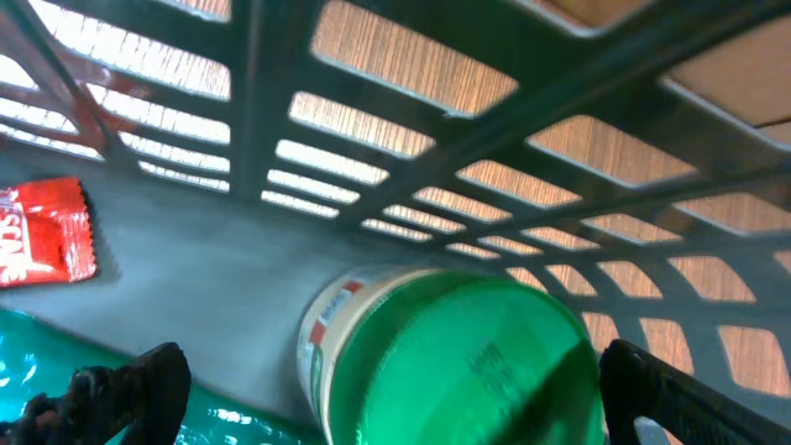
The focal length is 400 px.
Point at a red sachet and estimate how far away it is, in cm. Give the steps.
Pixel: (45, 224)
Endpoints: (40, 181), (48, 282)
Apparent size = sqrt((48 - 40)^2 + (282 - 181)^2) = 101 px
True size: about 3.3 cm
Distance from the camera = focal length * true size / apparent size = 400 * 3.3 / 101 = 13.1 cm
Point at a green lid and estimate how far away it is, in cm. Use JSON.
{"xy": [467, 370], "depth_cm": 8.7}
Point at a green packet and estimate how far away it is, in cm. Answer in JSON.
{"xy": [42, 354], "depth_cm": 12.3}
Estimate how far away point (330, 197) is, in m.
0.120
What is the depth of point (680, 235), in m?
0.092
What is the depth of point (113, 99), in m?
0.081
